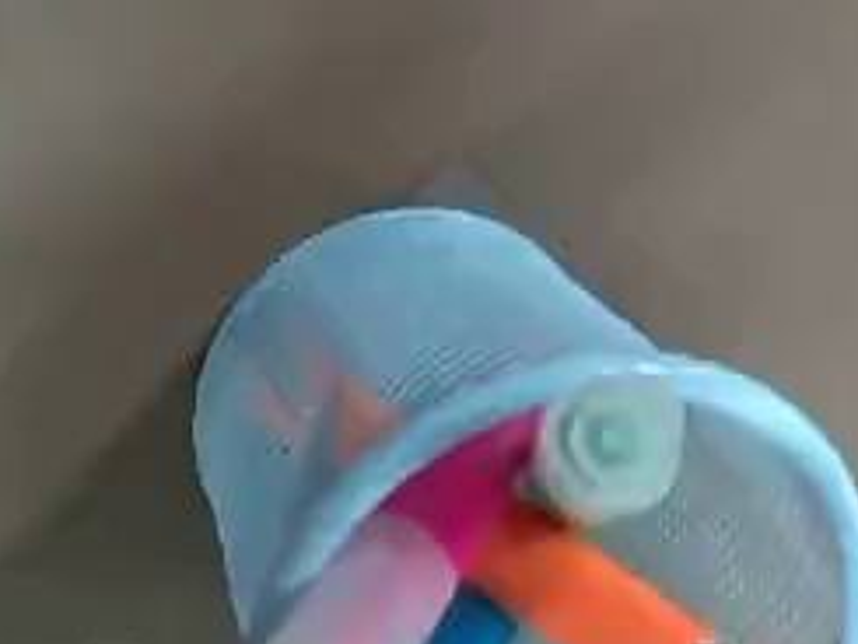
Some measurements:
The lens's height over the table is 24 centimetres.
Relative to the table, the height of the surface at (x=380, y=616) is 10 centimetres.
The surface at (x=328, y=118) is 0 centimetres above the table.
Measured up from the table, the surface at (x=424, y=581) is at 9 centimetres.
